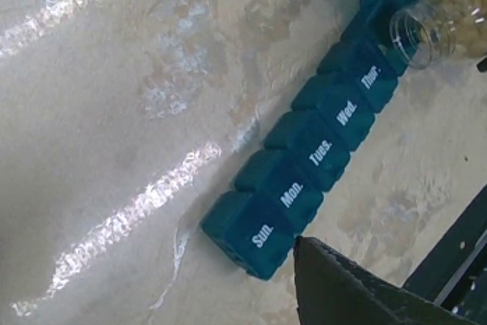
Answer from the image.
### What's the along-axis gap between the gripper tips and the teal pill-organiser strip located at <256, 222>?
2.8 inches

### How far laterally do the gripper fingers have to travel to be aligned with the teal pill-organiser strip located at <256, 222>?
1.9 inches right

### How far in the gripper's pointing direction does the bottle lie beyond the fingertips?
6.4 inches

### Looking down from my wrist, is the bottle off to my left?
no

